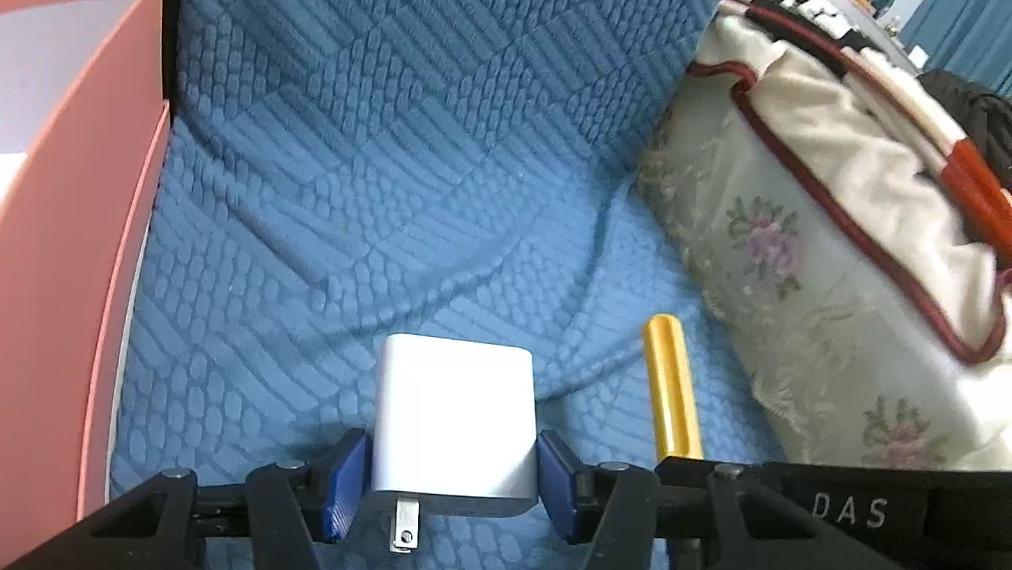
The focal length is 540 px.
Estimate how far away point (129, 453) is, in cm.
18.9
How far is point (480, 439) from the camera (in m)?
0.14
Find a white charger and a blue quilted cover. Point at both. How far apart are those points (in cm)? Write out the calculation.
White charger: at (456, 405), depth ≈ 14.9 cm
Blue quilted cover: at (425, 81), depth ≈ 32.0 cm
Gap across the image ≈ 17.8 cm
Depth gap = 32.0 - 14.9 = 17.1 cm
Total distance = √(gap across the image² + depth gap²) = √(17.8² + 17.1²) = 24.7 cm
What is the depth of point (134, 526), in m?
0.08
